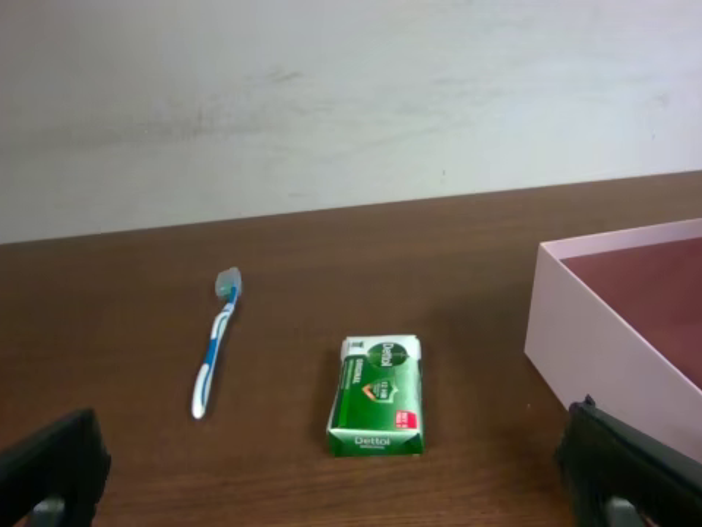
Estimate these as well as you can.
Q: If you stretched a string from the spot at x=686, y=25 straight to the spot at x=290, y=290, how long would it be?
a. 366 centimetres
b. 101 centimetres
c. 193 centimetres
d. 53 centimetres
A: d
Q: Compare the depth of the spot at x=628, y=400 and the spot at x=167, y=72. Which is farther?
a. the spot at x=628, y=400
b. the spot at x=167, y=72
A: b
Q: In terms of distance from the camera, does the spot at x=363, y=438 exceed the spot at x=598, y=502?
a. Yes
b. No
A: a
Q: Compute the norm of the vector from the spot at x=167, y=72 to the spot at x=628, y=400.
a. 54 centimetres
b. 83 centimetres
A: a
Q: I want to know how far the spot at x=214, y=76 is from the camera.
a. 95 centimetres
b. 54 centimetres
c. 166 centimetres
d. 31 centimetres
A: b
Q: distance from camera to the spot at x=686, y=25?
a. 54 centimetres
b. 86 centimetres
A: a
